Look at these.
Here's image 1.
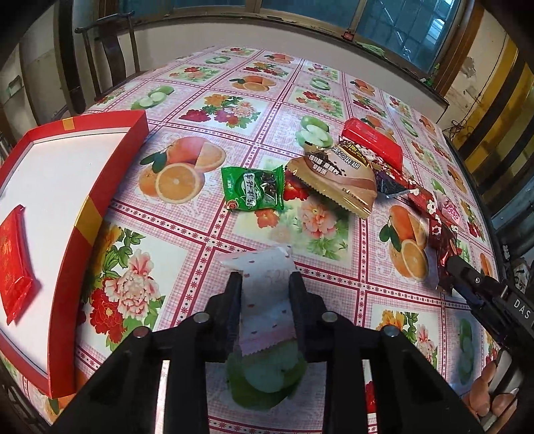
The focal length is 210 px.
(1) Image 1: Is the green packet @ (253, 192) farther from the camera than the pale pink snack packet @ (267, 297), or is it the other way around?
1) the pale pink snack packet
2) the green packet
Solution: 2
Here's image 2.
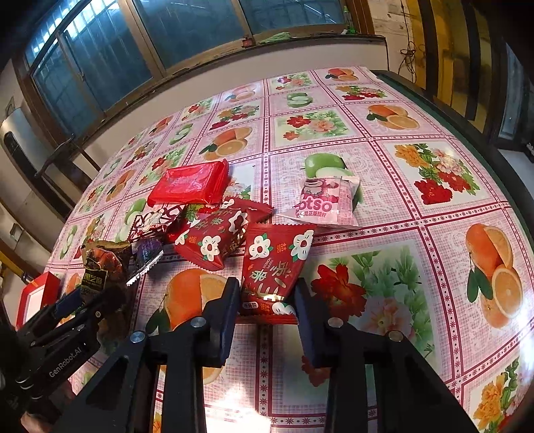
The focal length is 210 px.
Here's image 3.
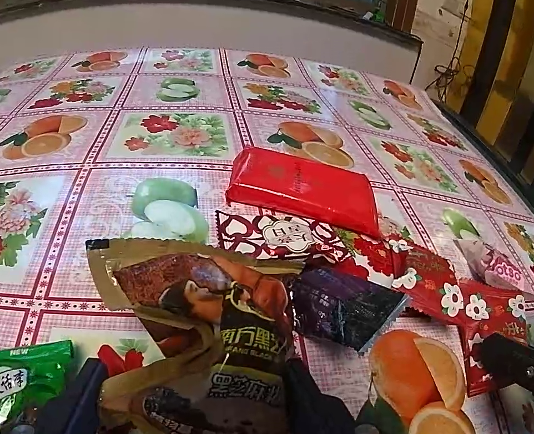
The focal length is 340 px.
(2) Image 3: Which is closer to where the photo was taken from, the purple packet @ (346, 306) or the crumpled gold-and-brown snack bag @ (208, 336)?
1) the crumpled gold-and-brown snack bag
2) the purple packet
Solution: 1
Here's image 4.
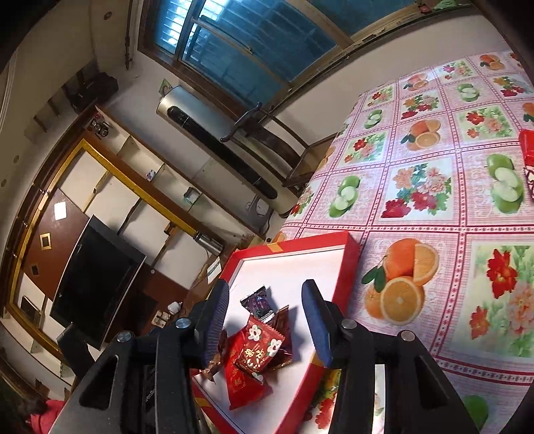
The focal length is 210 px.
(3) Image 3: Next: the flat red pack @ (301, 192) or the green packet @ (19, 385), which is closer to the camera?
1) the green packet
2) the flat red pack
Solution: 1
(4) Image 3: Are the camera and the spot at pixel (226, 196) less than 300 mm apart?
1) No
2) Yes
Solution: 2
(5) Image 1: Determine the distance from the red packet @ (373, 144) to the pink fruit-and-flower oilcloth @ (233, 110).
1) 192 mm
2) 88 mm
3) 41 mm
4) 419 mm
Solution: 1
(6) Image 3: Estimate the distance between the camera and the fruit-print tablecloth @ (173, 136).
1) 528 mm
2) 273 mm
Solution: 2
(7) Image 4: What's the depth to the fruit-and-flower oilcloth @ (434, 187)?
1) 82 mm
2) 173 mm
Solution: 2
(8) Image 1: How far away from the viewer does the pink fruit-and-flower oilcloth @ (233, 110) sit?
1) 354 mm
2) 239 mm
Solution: 2
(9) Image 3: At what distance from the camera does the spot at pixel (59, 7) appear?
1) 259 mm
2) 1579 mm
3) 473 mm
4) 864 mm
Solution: 4
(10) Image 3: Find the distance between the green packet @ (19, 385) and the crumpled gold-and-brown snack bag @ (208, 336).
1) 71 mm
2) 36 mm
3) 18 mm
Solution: 1
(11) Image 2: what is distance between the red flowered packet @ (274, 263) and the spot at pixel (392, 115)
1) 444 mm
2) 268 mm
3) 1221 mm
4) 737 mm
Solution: 2
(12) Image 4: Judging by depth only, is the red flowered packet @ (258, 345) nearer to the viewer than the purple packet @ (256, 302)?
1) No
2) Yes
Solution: 2
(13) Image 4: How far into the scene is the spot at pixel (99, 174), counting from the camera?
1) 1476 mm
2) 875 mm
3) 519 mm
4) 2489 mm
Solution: 1
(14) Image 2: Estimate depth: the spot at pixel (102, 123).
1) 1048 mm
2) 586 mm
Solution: 1
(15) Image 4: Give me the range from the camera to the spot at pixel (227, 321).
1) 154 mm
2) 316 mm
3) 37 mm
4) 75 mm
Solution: 2
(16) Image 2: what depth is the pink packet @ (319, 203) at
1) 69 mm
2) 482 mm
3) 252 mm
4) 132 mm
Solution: 4
